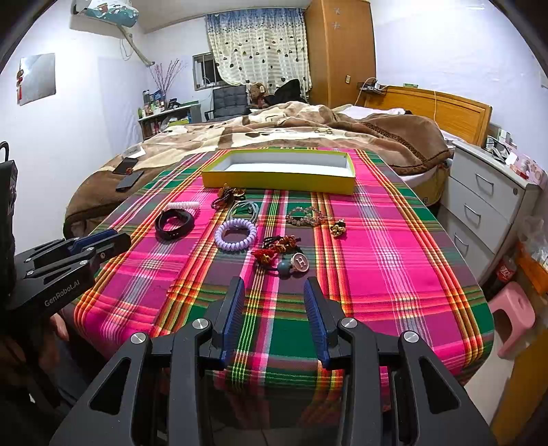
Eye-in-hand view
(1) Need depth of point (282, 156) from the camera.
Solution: 0.47 m
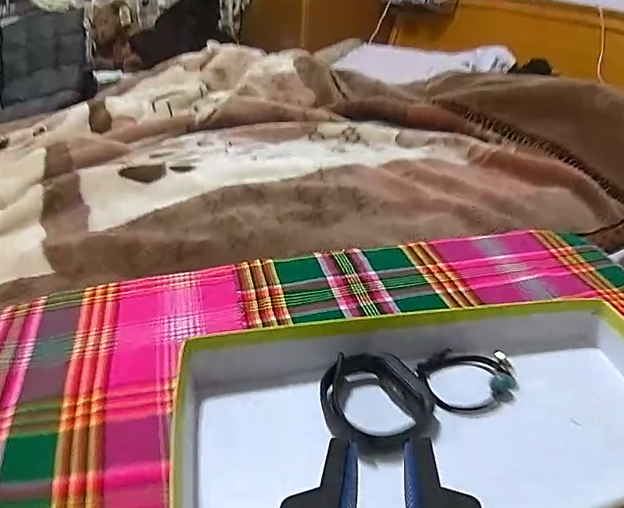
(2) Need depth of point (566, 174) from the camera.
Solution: 0.75 m
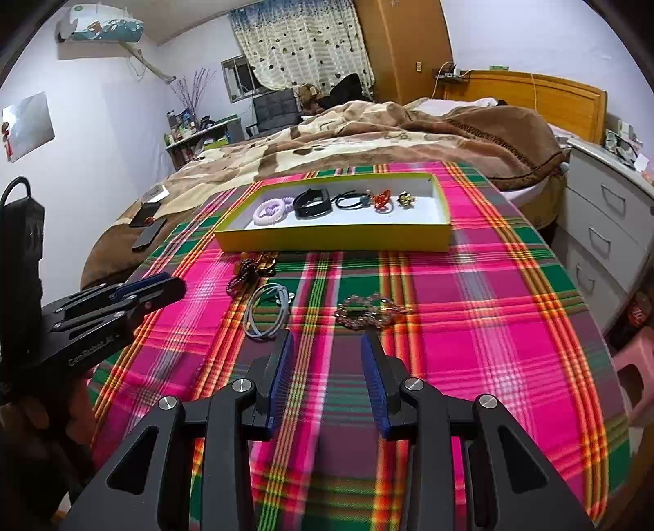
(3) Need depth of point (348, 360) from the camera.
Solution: 0.17 m
